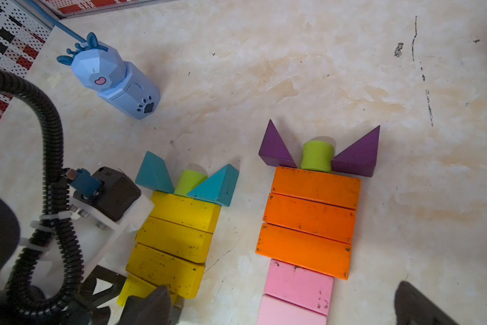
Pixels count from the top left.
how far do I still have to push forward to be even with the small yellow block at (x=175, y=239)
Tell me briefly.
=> Still 132 mm.
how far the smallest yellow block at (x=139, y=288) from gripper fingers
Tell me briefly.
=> The smallest yellow block at (x=139, y=288) is 223 mm away.
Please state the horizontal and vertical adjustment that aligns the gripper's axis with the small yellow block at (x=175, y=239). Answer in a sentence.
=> It's 115 mm left and 89 mm down in the gripper's frame.
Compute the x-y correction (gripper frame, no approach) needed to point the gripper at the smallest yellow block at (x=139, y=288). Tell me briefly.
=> Shift 151 mm left and 127 mm down.
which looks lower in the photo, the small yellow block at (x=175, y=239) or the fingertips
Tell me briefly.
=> In the photo, the fingertips appear lower than the small yellow block at (x=175, y=239).
